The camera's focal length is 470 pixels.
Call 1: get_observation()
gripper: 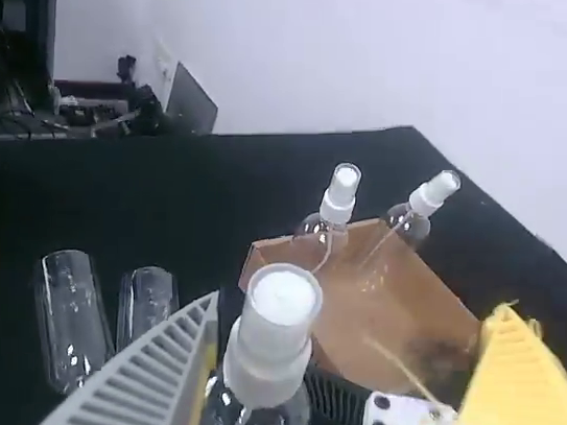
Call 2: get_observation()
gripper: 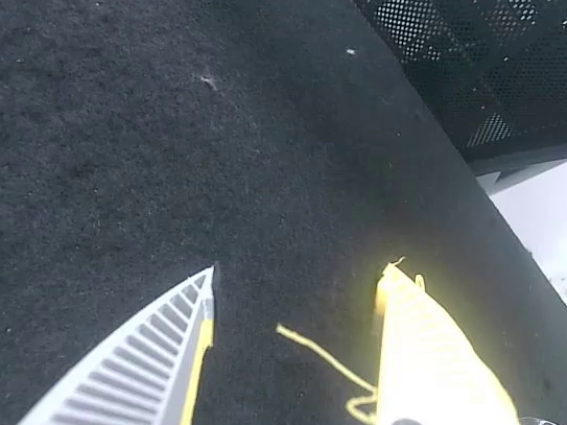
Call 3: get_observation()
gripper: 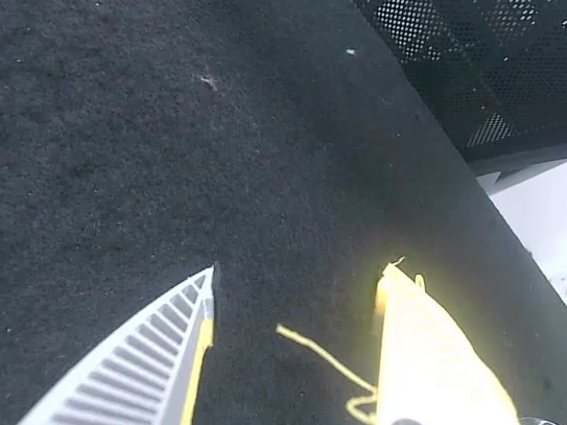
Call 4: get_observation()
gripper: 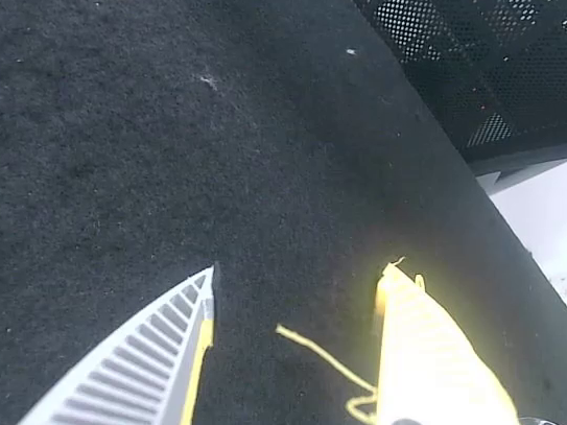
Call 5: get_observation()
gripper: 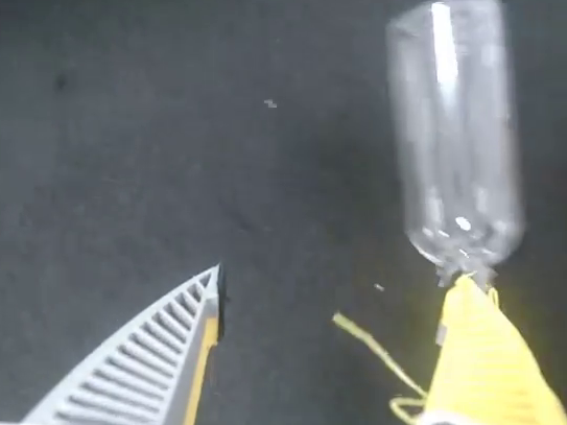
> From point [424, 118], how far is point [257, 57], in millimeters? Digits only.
75
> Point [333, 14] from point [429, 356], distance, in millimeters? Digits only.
152
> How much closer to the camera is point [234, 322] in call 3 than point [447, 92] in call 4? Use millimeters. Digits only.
247
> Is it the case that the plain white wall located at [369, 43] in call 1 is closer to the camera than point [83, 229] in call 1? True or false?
False.
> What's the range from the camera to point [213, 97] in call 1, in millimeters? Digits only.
1323
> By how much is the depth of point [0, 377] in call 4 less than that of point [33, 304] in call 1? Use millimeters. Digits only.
193
